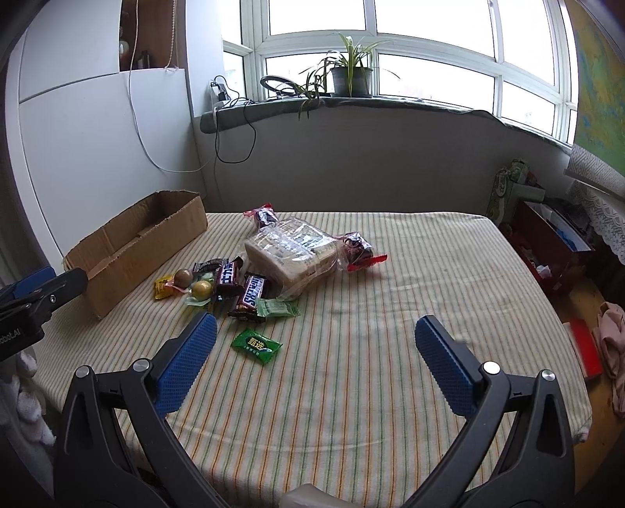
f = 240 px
Prompt: What would you say the width of the bagged bread loaf is?
A. 9 cm B. 4 cm
Response: A

Prompt: What's the straight distance from the bagged bread loaf seen at (293, 253) over to the low cardboard box seen at (137, 240)?
A. 60 cm B. 43 cm C. 31 cm D. 22 cm
Response: D

Prompt: What distance is the low cardboard box seen at (137, 240) from the camera at?
A. 40 cm B. 26 cm
Response: B

Prompt: At what distance from the camera does the striped cloth appear?
A. 16 cm B. 9 cm
Response: A

Prompt: What is the distance between the camera and the bagged bread loaf?
A. 13 cm B. 19 cm C. 27 cm
Response: C

